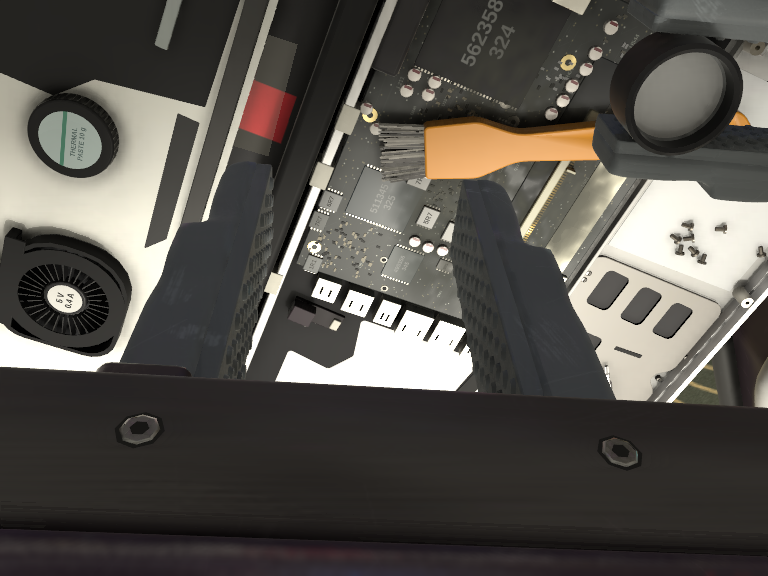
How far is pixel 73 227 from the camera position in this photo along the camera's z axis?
31.5cm

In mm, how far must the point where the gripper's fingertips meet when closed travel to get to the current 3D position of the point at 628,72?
70

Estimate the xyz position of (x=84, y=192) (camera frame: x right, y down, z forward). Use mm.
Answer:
(-133, -42, 305)

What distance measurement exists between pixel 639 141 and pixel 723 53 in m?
0.025

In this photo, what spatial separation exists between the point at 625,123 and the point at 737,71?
0.026 metres

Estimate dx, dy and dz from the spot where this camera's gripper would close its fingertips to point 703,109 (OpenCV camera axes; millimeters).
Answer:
(83, -25, 5)

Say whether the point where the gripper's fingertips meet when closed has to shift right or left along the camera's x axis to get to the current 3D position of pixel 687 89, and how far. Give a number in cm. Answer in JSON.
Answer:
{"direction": "right", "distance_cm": 7.7}

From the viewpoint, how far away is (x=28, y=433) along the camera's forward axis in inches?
2.69

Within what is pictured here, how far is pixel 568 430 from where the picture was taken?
76 millimetres

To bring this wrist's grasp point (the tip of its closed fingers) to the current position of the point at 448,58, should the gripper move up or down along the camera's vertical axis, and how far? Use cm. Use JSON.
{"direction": "up", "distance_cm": 6.8}

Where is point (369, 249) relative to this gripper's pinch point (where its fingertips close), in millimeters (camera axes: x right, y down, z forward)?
(-2, 1, 146)

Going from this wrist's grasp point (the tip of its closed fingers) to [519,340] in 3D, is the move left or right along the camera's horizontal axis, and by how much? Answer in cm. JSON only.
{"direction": "right", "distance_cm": 2.6}

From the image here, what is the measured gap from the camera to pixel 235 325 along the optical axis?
11.0 centimetres

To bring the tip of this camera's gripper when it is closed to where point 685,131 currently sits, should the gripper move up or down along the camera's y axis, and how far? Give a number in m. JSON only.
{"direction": "up", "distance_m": 0.020}

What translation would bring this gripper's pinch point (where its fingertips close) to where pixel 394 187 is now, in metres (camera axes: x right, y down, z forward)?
(0.009, -0.024, 0.128)

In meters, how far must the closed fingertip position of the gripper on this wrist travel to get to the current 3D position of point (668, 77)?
0.079

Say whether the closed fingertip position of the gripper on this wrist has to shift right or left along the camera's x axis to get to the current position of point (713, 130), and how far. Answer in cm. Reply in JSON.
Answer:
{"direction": "right", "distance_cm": 8.4}

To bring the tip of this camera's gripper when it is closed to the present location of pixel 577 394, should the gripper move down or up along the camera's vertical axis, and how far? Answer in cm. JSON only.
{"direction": "down", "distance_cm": 3.4}

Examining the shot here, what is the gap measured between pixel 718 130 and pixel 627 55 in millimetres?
28

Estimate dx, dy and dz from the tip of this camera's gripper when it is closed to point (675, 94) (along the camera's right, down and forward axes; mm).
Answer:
(75, -28, 3)
